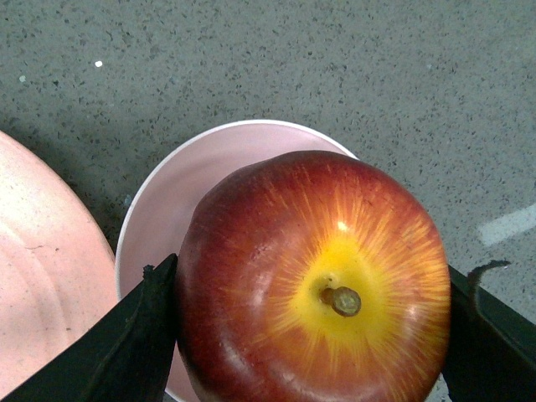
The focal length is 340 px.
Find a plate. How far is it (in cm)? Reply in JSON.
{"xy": [56, 255], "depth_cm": 13.9}
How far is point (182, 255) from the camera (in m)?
0.083
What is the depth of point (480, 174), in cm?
23.2
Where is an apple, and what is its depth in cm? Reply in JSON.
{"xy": [311, 289], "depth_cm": 7.3}
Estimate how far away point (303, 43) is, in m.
0.213
